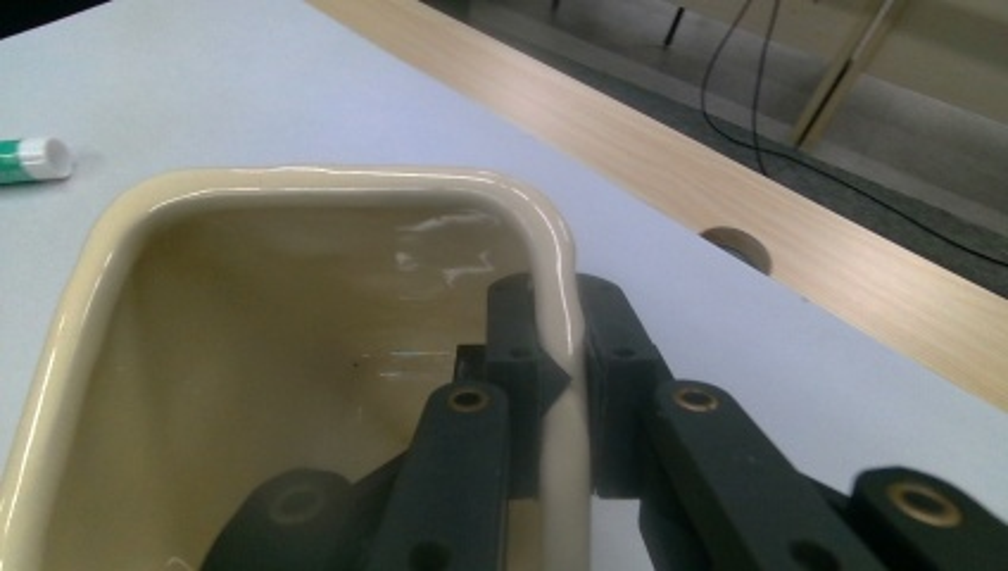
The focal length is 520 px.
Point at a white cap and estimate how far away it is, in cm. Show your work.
Position in the image: (43, 153)
Endpoints: (45, 139), (45, 179)
Size in pixels = 179 - 139 = 40 px
True size ≈ 2.4 cm
Depth = focal length × true size / size in pixels = 520 × 2.4 / 40 = 31.2 cm
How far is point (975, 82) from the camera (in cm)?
106.0
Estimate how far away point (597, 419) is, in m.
0.078
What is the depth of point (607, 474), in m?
0.078
